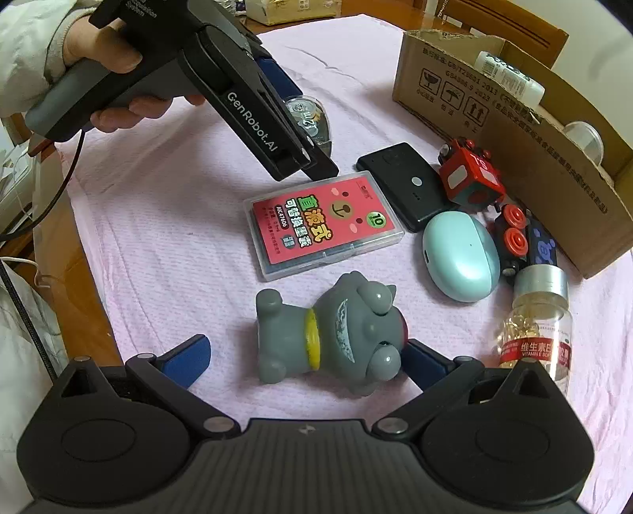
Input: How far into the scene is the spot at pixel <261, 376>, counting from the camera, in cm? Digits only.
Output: 12.0
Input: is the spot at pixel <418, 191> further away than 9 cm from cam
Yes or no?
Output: yes
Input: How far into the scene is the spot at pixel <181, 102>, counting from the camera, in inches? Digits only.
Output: 9.6
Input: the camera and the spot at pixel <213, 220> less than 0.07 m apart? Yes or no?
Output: no
